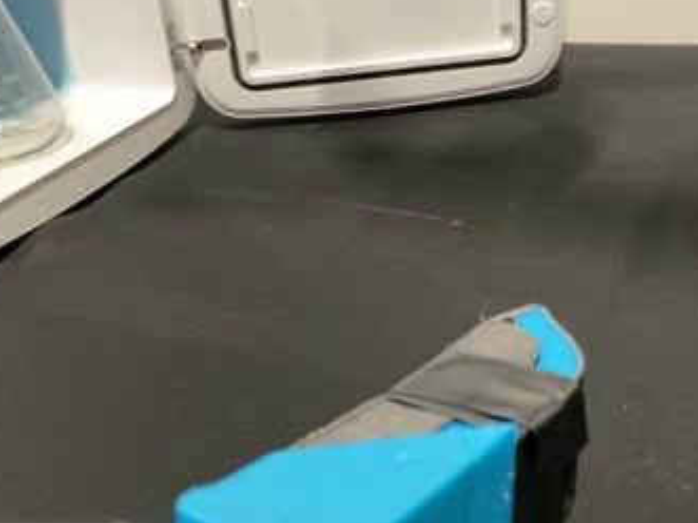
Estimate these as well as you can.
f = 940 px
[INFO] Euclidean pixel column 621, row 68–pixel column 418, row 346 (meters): 0.414
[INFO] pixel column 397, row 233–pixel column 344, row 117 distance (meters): 0.206
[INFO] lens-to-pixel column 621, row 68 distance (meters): 0.720
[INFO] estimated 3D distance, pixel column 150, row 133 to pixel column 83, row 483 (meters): 0.341
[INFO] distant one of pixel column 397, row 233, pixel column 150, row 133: pixel column 150, row 133
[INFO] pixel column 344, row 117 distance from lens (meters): 0.683
